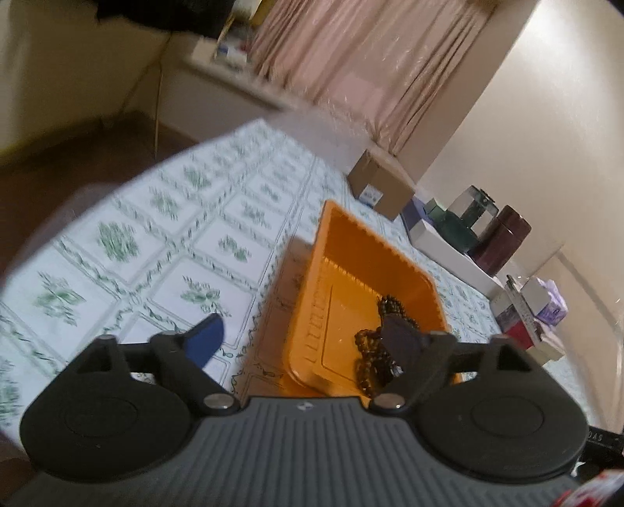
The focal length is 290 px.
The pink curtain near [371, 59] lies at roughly 1.840 m from the camera.
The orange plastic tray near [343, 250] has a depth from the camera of 0.401 m.
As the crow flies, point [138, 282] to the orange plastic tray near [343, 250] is 0.269 m.
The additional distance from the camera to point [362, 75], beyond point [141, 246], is 1.666 m.
